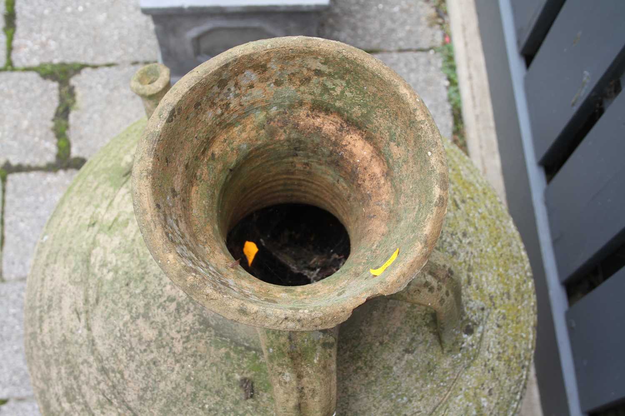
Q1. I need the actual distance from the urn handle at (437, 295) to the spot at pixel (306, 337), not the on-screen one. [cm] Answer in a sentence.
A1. The 3D distance between the urn handle at (437, 295) and the spot at pixel (306, 337) comes to 12.7 centimeters.

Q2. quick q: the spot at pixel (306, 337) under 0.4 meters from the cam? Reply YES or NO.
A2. NO

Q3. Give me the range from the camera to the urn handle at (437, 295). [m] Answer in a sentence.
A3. The distance between the lens and the urn handle at (437, 295) is 0.789 meters.

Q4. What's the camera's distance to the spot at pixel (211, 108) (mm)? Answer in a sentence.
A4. The spot at pixel (211, 108) lies at roughly 735 millimeters from the camera.

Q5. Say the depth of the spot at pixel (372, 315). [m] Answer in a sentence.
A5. The camera sees the spot at pixel (372, 315) at a depth of 0.861 meters.

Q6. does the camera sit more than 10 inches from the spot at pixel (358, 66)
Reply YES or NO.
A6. YES

